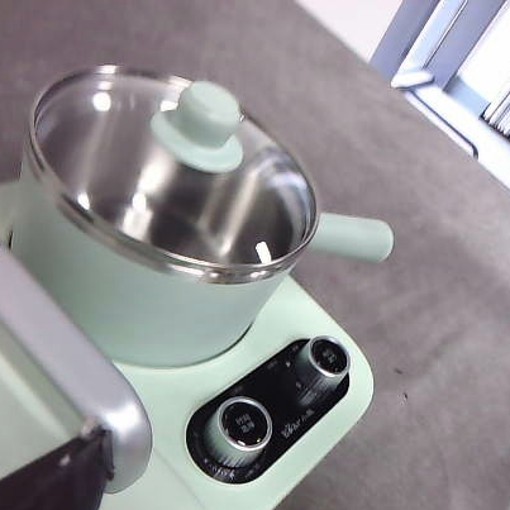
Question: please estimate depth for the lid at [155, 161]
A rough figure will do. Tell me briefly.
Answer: The camera sees the lid at [155, 161] at a depth of 30cm.

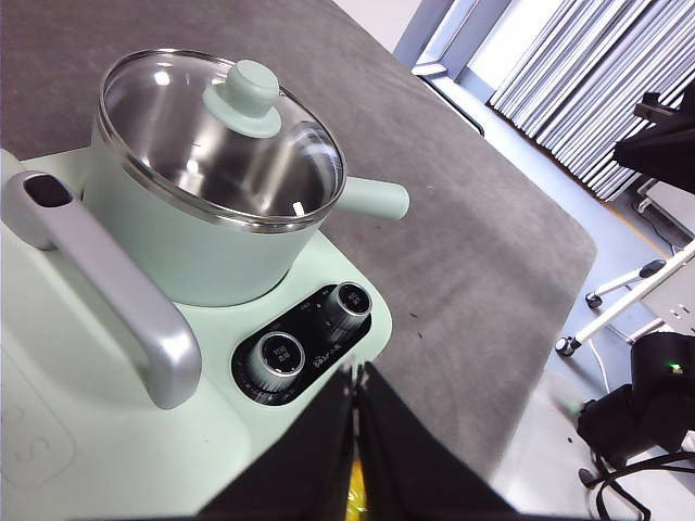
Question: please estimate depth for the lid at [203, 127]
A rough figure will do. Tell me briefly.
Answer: The camera sees the lid at [203, 127] at a depth of 30cm.

